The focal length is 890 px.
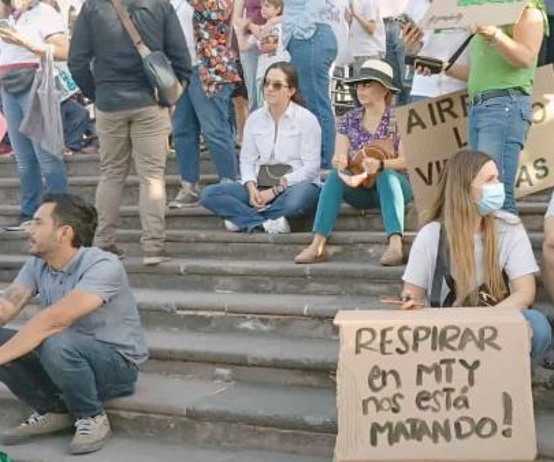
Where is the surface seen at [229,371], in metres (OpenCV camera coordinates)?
(-0.25, 0.74, 4.75)

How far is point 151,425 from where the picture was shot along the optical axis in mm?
4445

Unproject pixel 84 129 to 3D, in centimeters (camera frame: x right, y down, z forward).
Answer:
(-185, -98, 891)

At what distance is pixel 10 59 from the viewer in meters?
7.12

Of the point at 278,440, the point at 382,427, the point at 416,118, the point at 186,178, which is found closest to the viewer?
the point at 382,427

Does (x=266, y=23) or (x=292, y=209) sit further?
(x=266, y=23)

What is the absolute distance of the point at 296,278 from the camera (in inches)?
215

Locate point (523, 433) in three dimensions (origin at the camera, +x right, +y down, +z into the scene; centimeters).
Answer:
(91, 75, 322)

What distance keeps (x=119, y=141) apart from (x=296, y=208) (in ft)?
4.10

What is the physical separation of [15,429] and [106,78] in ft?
8.03

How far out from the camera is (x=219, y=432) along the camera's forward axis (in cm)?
427

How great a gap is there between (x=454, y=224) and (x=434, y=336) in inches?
28.9

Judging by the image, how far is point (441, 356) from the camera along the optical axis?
11.0 feet

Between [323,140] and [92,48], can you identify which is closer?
[92,48]

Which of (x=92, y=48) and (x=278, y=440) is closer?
(x=278, y=440)

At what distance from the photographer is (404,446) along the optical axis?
11.0ft

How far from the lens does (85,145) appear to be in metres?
8.99

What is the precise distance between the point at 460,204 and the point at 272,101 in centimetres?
256

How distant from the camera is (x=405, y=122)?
16.8ft

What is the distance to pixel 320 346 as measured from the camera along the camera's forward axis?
4676 millimetres

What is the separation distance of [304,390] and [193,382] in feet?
2.18

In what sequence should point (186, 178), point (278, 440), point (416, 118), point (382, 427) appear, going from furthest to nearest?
1. point (186, 178)
2. point (416, 118)
3. point (278, 440)
4. point (382, 427)

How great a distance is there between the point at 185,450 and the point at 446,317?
1.55 meters
